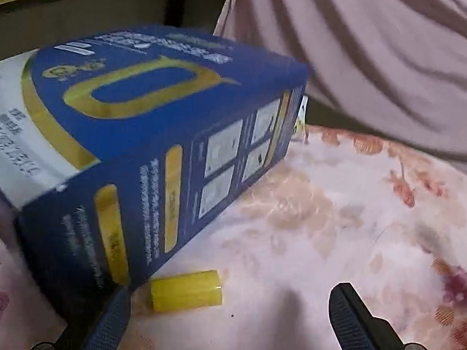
Q: Determine the length of the yellow tube. In m, please.
A: 0.029 m.
Q: The yellow tube or the blue box, farther from camera?
A: The yellow tube.
